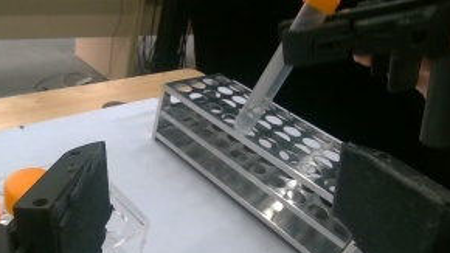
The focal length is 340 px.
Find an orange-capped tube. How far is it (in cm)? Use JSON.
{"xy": [24, 177], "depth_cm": 13.7}
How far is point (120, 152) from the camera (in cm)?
37.1
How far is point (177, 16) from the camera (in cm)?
145.6
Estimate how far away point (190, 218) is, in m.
0.32
